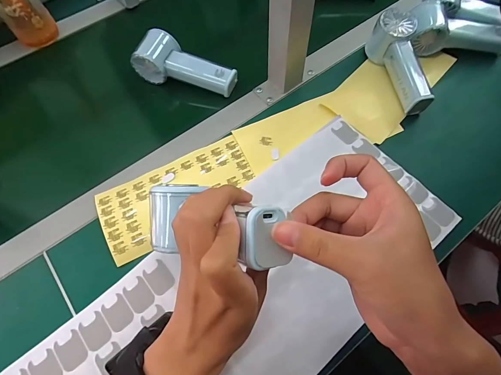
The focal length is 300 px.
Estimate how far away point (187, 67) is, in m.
0.425
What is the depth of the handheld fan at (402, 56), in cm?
43.7
